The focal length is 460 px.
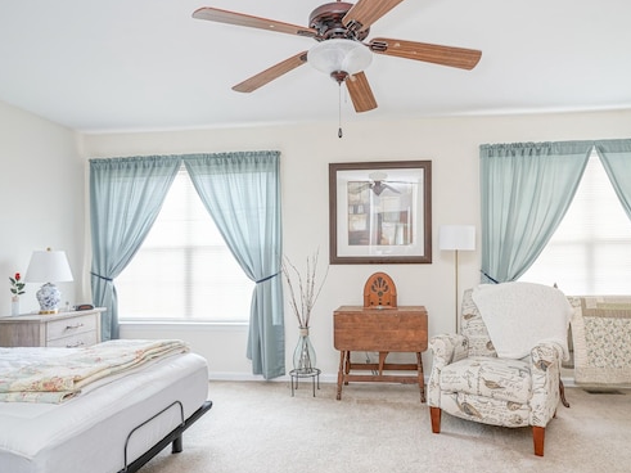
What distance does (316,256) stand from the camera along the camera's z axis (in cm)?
415

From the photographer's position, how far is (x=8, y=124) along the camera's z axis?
3.61m

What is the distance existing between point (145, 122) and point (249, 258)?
1538 mm

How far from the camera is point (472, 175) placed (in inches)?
157

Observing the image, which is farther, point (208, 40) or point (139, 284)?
point (139, 284)

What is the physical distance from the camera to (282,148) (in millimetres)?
4253

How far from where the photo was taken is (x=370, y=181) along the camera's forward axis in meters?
4.06

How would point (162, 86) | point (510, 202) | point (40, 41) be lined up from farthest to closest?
point (510, 202) > point (162, 86) > point (40, 41)

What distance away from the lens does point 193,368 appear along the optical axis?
2558 millimetres

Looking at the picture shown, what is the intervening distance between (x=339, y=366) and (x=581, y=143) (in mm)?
2727

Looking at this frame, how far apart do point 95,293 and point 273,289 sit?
172 cm

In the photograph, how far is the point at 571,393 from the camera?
3604 mm

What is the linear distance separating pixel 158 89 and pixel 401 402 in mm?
2916

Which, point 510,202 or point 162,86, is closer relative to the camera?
point 162,86

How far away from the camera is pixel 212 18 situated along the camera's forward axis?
67.8 inches

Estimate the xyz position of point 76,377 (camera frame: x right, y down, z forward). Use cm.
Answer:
(-93, 55, 177)

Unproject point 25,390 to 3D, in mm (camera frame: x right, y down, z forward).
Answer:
(-1084, 574, 1697)

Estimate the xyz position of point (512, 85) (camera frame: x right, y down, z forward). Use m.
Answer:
(1.40, -1.07, 3.29)

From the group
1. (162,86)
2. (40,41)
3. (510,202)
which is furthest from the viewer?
(510,202)

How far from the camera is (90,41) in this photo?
8.53ft

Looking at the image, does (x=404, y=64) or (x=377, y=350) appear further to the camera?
(x=377, y=350)

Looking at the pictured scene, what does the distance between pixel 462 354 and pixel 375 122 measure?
214 centimetres

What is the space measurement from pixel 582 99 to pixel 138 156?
3.87 meters
